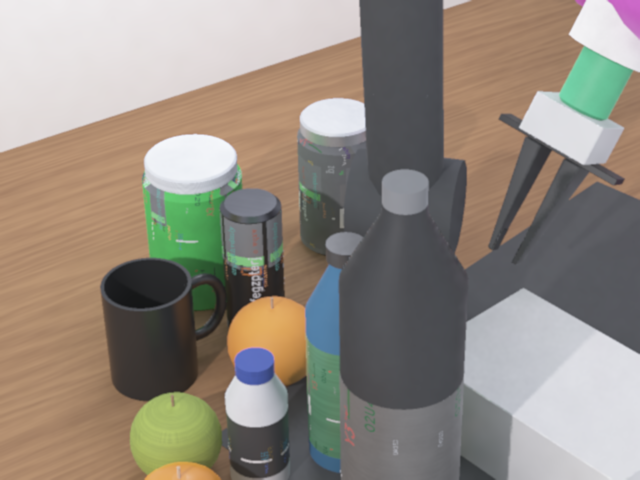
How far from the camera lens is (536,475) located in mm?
1137

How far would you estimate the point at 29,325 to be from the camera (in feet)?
4.46

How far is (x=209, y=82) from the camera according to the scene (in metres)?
1.73

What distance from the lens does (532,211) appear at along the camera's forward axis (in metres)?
1.50

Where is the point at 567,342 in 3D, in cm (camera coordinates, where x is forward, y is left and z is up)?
(120.2, -20.0, -8.3)

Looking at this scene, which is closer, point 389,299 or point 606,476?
point 389,299

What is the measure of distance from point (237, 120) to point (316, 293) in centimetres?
57.4

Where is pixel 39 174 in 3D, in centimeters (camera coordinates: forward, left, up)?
(157.5, 29.7, 6.9)

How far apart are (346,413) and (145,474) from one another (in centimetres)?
22.3

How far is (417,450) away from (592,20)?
38.5 cm

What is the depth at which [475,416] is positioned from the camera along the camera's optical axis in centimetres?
116.7

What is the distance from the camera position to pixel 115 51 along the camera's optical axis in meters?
1.64

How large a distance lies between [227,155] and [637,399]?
42.2 centimetres

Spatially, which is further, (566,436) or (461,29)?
(461,29)

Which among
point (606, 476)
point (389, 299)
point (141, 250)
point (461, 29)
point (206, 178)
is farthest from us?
point (461, 29)

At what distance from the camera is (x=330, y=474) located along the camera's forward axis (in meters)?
1.19

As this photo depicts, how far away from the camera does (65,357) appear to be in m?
1.32
